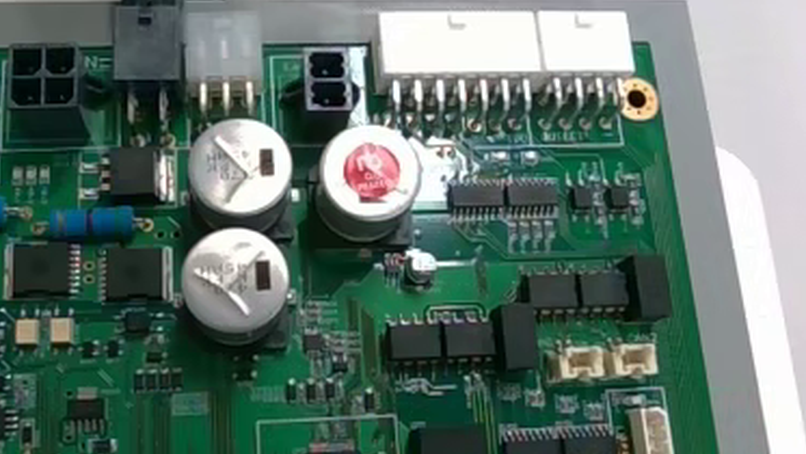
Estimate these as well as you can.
Tell me how wide the plug at (145, 37) is. I need it in cm. -> It measures about 1.2 cm.
depth from camera for the plug at (145, 37)
I need it in cm. -> Close to 15.2 cm.
